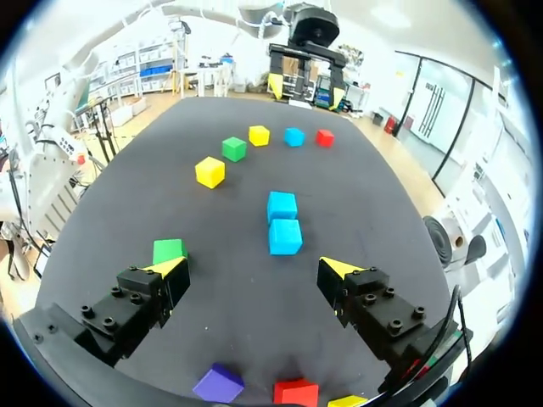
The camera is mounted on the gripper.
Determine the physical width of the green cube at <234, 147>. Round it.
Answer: Around 4 centimetres, I'd say.
